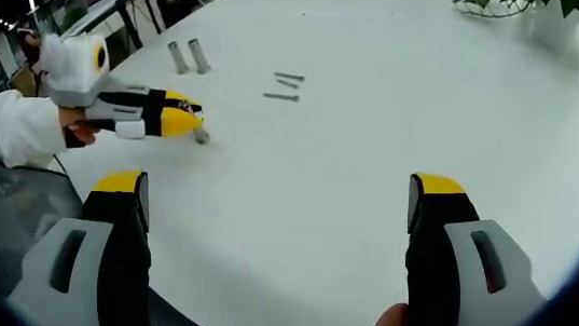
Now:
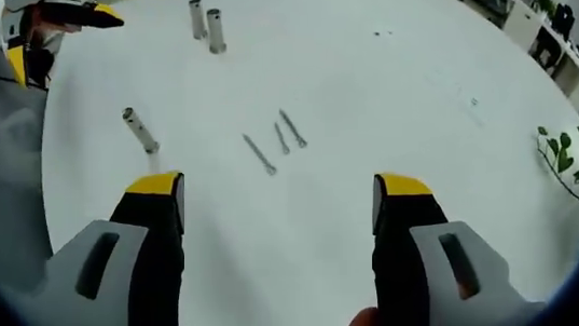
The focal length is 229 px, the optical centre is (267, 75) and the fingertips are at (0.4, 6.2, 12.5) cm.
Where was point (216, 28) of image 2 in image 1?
[199, 52]
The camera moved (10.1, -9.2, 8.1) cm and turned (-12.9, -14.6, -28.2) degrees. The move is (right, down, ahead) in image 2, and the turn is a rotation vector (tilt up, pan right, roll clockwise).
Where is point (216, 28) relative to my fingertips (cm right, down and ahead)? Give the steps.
Match in image 1: (199, 52)
Lens distortion: small
Corrected for the turn = (199, 52) rotated by (12.9, 14.6, 28.2) degrees = (287, -15)
Shift in x = 287 - 216 = 71 px
Pixels from centre = 287 - 267 = 20 px
Depth = (focal length * move right - pixels from centre * move ahead) / shift = (229 * 10.1 - 20 * 8.1) / 71 = (2312.9 - 162) / 71 = 2150.9 / 71 = 30.3 cm
Right of the camera ~ -7.0 cm
Down from the camera ~ -6.4 cm
Offset = (right, down, depth) - fingertips = (-7.0, -6.4, 30.3) - (0.4, 6.2, 12.5) = (-7.4, -12.6, 17.8) cm
Is that point where the fingertips would close? no
